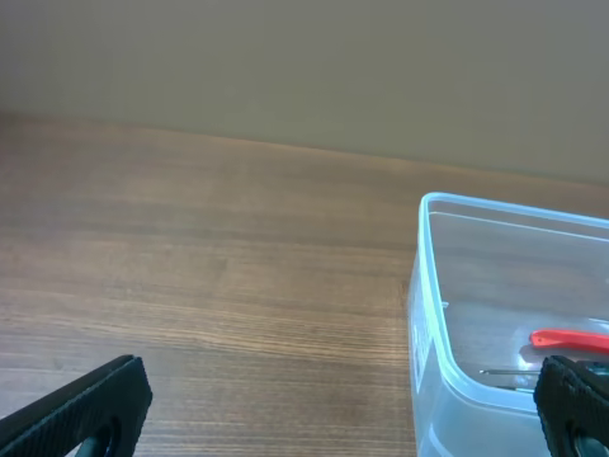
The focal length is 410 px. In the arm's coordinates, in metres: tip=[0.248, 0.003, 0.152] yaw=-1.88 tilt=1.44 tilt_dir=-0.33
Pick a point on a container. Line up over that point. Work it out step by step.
Container: at (524, 268)
Spot straight below the gripper: below the image
Error right in the image ≈ 0.170 m
Error up in the image ≈ 0.210 m
Image right, in the arm's axes = (cos(yaw), sin(yaw)) = (cos(-1.88), sin(-1.88)) = (-0.304, -0.953)
Image up, in the arm's axes = (-sin(yaw), cos(yaw)) = (0.953, -0.304)
Move = error right × image right + error up × image up = 0.170 × (-0.304, -0.953) + 0.210 × (0.953, -0.304) = (0.148, -0.226) m
Target = tip + move = (0.248, 0.003) + (0.148, -0.226) = (0.396, -0.223) m
Length of the move = √(0.148² + (-0.226)²) = 0.270 m
Lined up before moving (within 0.02 m)? 0.270 ≥ 0.02, so no
